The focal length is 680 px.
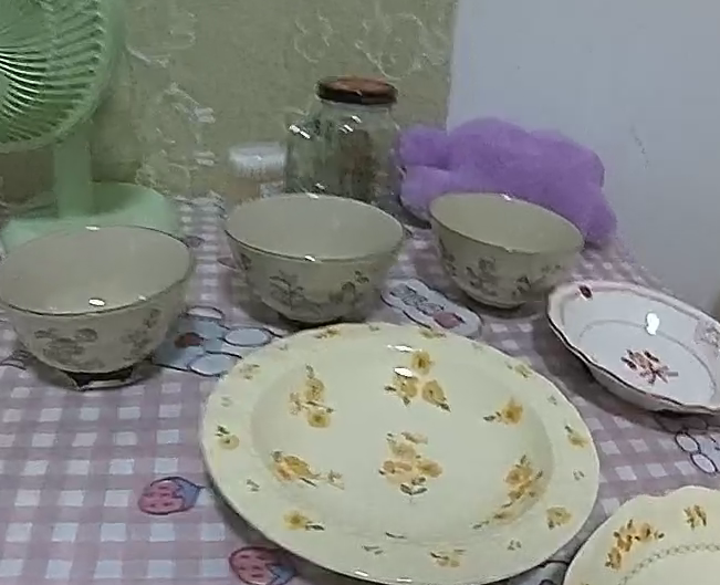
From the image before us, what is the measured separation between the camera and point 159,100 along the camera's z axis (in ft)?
2.205

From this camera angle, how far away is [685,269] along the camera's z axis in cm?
84.3

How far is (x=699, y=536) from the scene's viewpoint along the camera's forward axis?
308 mm

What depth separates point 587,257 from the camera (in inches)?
26.60

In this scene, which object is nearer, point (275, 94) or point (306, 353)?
point (306, 353)

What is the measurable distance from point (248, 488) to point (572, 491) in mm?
158

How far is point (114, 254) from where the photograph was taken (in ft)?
1.443

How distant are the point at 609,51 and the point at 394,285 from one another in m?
0.401

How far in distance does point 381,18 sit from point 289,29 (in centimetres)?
9.4

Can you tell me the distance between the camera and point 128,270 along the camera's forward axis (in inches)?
17.25

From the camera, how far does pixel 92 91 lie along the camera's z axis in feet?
1.533

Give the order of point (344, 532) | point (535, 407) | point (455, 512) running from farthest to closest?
point (535, 407) → point (455, 512) → point (344, 532)

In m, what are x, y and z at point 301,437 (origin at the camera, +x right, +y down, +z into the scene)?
(-0.031, 0.079, 0.363)

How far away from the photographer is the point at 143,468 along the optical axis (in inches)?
13.38

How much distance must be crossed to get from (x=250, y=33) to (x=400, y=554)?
1.817 feet

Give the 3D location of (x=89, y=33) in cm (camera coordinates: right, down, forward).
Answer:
(-18.4, -19.3, 43.7)

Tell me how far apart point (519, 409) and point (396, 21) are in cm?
45.3

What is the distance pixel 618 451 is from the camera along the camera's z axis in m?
0.398

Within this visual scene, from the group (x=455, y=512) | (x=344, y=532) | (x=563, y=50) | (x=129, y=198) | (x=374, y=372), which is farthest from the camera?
(x=563, y=50)

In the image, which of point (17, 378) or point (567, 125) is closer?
point (17, 378)

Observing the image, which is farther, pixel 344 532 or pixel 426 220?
pixel 426 220

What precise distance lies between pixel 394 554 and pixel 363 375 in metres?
0.157

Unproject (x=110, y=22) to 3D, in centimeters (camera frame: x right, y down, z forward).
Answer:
(-16.9, -20.0, 43.9)
